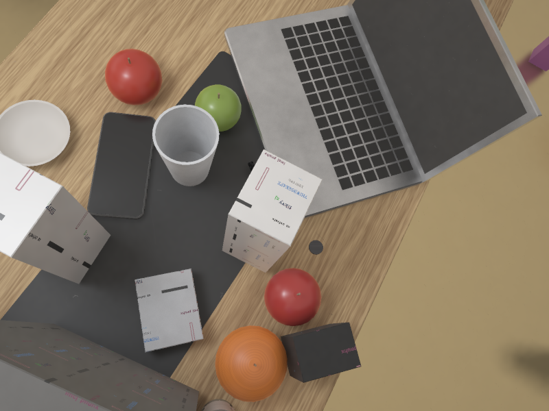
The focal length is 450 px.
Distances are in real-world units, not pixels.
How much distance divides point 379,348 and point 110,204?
111.6cm

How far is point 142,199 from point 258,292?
190mm

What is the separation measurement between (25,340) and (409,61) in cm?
55.2

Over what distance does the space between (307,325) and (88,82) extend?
441 mm

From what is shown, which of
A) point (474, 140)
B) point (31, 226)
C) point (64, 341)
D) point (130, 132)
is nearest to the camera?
point (31, 226)

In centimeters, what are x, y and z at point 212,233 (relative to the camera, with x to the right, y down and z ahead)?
(-8.1, 3.7, 58.8)

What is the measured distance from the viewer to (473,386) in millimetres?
1443

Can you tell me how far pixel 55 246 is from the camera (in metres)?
0.430

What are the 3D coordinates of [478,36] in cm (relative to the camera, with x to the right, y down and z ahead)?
(23.4, -19.4, 51.9)

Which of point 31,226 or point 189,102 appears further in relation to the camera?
point 189,102

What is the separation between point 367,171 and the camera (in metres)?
0.631

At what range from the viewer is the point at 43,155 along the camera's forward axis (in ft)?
1.907

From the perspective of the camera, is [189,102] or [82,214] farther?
[189,102]

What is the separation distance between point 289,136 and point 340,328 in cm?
27.3

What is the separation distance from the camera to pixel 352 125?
647 millimetres

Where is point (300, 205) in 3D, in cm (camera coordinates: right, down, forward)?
(2.4, 0.0, 41.8)

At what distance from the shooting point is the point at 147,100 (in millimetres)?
596

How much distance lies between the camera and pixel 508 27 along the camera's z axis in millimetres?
1869

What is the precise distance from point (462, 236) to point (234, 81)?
1207 mm

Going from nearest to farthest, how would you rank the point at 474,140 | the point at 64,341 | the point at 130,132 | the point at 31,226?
1. the point at 31,226
2. the point at 64,341
3. the point at 474,140
4. the point at 130,132

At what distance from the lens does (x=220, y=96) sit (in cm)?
58.1

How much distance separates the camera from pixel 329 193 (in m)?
0.615

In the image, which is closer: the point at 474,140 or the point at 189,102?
the point at 474,140
